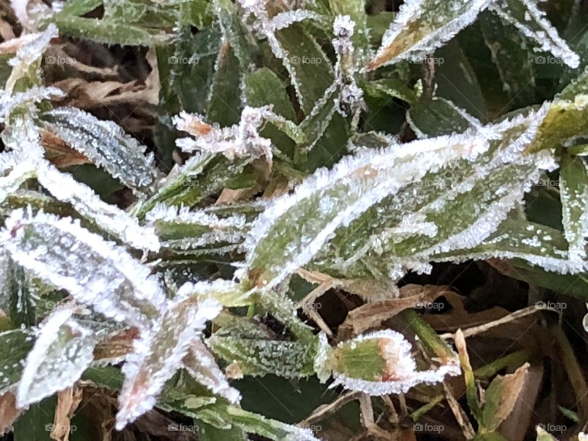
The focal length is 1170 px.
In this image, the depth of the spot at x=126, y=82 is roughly 7 inches.
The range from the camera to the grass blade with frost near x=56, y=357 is 5 inches.
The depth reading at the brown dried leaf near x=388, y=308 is 6 inches.
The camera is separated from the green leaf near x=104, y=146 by 6 inches.
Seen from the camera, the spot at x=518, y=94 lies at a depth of 6 inches.
